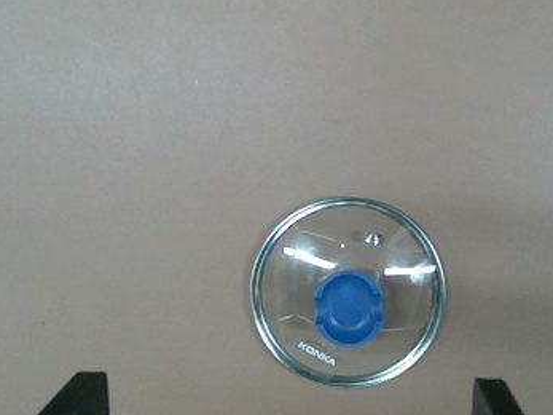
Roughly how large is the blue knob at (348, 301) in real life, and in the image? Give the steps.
Physical size ≈ 5.8 cm
Edges: (346, 271), (351, 344)
Size in pixels = sqrt((351 - 346)^2 + (344 - 271)^2) = 73 px
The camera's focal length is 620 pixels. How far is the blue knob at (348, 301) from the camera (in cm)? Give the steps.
Depth = focal length * physical size / size in pixels = 620 * 5.8 / 73 = 49.3 cm
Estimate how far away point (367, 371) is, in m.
0.560
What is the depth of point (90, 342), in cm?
55.8
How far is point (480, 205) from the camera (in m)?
0.553
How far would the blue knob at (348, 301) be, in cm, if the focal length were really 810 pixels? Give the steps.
Depth = focal length * physical size / size in pixels = 810 * 5.8 / 73 = 64.4 cm
